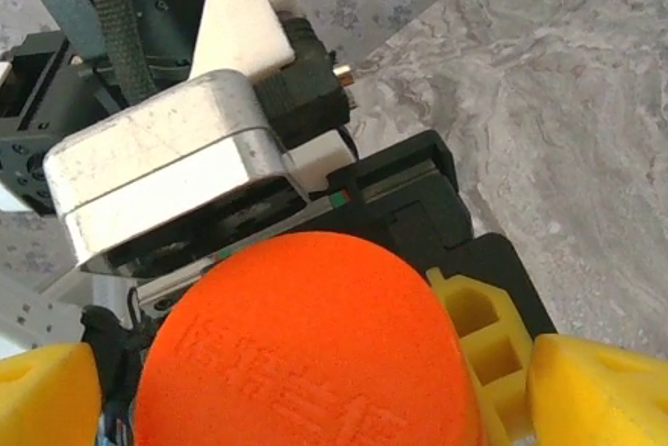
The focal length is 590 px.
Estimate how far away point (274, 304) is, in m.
0.092
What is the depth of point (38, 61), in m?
0.235
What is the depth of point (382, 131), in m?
0.667
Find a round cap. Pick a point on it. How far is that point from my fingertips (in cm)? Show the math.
Where the fingertips would meet: at (313, 367), depth ≈ 9.3 cm
Round cap: at (306, 381), depth ≈ 8.3 cm
Forward = object depth - fingertip depth = 8.3 - 9.3 = -1.0 cm
Right of the fingertips ≈ -0.1 cm
Down from the fingertips ≈ -0.2 cm
Straight-line distance = √(forward² + right² + down²) = √((-1.0)² + (-0.1)² + (-0.2)²) = 1.0 cm
